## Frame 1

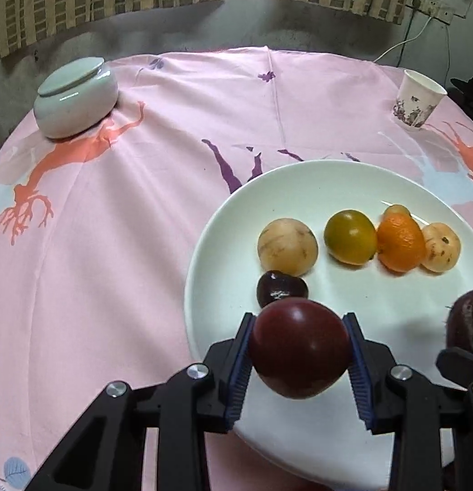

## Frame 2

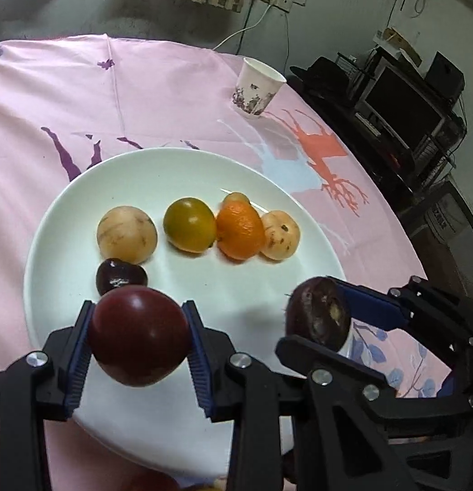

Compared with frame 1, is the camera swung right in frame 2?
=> Yes
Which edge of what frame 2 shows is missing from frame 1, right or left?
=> Right
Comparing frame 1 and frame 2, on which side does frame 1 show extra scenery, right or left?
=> Left
